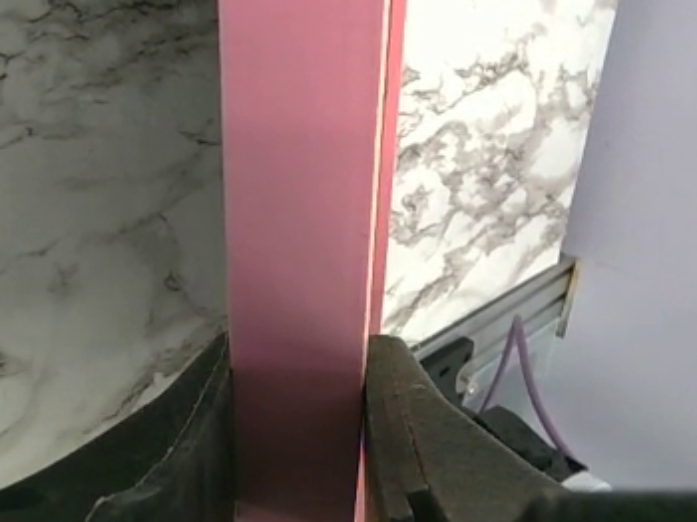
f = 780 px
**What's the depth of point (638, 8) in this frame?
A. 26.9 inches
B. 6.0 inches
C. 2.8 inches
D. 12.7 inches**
A. 26.9 inches

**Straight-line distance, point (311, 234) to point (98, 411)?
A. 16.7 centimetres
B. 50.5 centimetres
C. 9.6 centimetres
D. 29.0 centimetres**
D. 29.0 centimetres

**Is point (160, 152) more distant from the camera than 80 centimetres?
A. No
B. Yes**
A. No

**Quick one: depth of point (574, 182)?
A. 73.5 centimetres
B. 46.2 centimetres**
A. 73.5 centimetres

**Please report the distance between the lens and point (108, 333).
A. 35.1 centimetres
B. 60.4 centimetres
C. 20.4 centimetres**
A. 35.1 centimetres

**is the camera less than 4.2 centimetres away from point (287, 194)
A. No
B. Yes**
A. No

